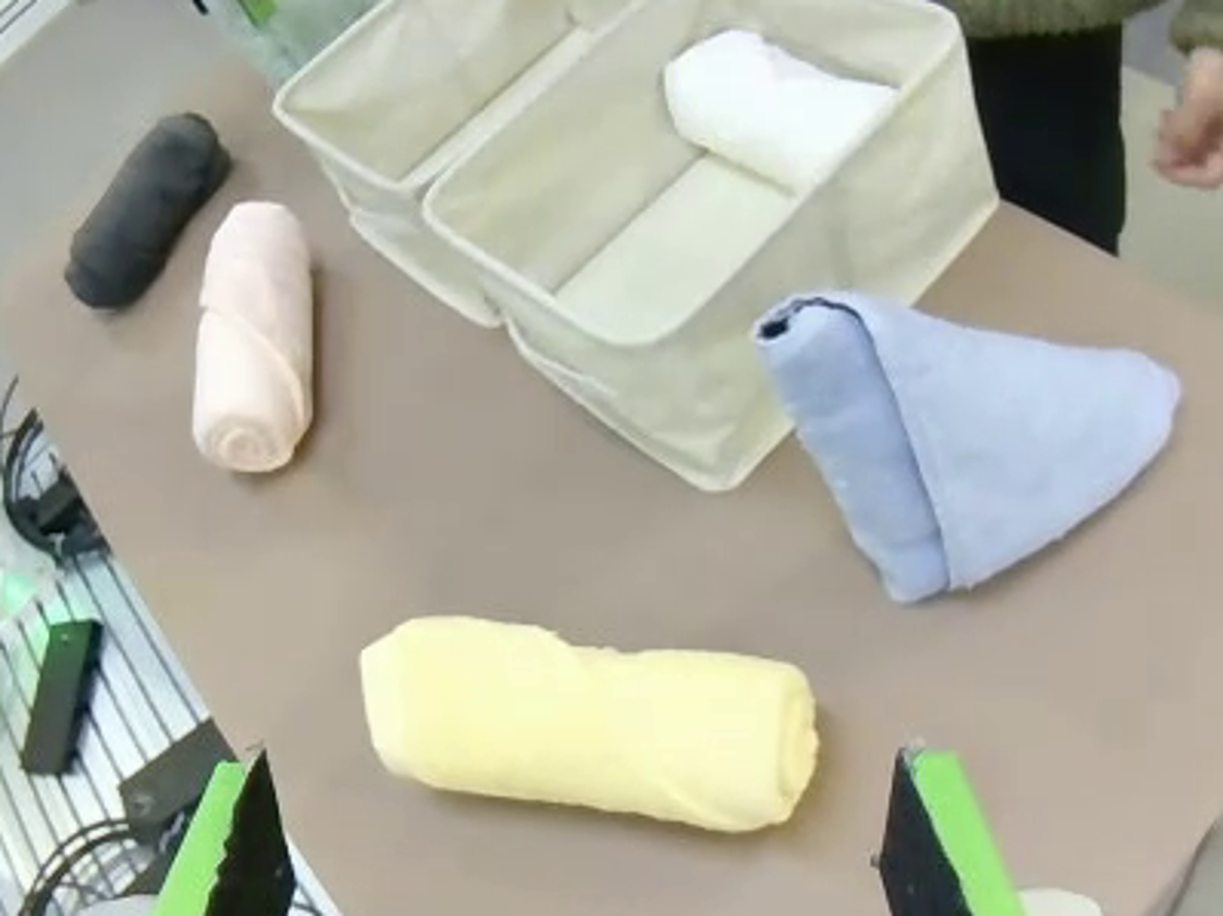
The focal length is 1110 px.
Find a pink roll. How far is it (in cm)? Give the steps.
Location: (252, 329)
Endpoints: (197, 336), (314, 336)
Span in pixels = 314 - 197 = 117 px
Physical span: about 8.8 cm
Distance = focal length * physical span / span in pixels = 1110 * 8.8 / 117 = 83.5 cm
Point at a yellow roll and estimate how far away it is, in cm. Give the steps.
Location: (586, 721)
Endpoints: (576, 807), (598, 646)
Span in pixels = sqrt((598 - 576)^2 + (807 - 646)^2) = 162 px
Physical span: about 8.1 cm
Distance = focal length * physical span / span in pixels = 1110 * 8.1 / 162 = 55.5 cm
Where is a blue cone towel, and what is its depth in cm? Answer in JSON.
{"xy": [973, 439], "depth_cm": 48.2}
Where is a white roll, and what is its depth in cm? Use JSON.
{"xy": [777, 105], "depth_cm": 67.4}
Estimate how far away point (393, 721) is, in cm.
55.9
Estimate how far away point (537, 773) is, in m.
0.53
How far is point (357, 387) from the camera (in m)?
0.80
